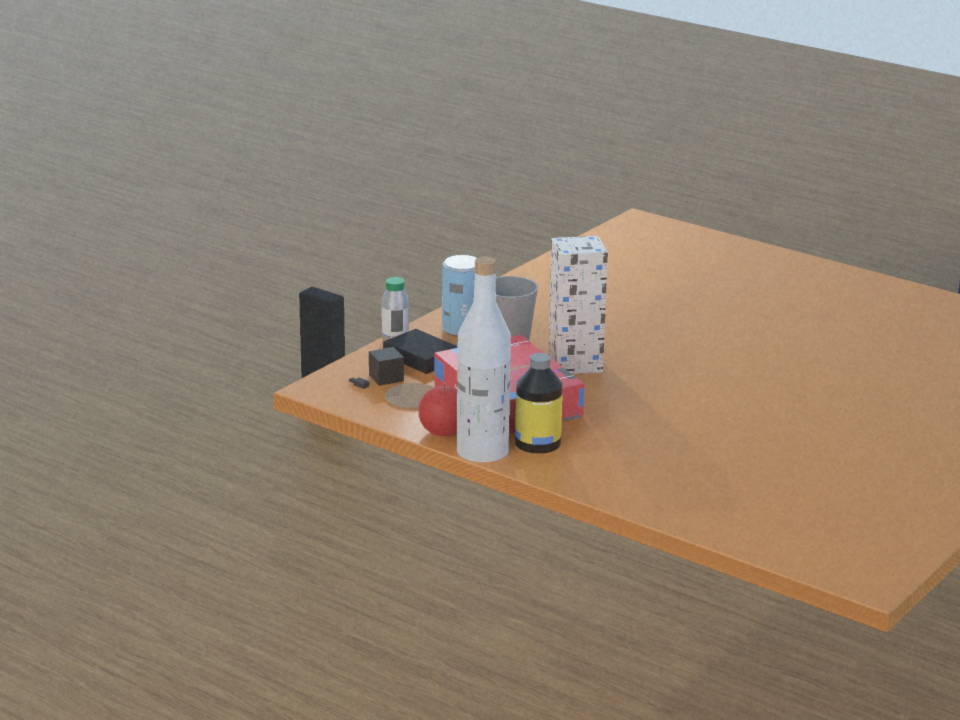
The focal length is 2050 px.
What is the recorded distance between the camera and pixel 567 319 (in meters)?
3.212

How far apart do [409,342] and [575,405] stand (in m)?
0.337

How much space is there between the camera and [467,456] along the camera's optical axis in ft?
9.788

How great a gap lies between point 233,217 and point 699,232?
2481mm

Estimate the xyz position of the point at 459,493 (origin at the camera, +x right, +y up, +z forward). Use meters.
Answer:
(-0.045, -0.294, 4.509)

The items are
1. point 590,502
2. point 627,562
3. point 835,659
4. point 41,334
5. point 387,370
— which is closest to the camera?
point 590,502

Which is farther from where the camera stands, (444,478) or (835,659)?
(444,478)

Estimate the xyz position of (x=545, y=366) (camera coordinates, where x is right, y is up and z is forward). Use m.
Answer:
(0.095, -0.009, 2.969)

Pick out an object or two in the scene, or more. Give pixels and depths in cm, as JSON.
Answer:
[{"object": "cube", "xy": [386, 366], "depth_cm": 319.7}, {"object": "coaster", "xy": [406, 395], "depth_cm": 316.7}]

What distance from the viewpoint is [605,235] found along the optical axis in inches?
149.62

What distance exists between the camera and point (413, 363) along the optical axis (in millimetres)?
3260

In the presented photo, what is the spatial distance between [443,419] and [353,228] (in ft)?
9.823

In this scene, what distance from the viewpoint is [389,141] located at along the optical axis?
6657 mm

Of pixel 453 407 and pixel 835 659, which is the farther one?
pixel 835 659

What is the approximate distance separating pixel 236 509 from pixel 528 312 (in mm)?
1350

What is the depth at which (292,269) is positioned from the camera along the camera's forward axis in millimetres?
5663

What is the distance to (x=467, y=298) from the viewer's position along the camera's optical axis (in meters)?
3.346

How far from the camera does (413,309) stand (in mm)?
5423
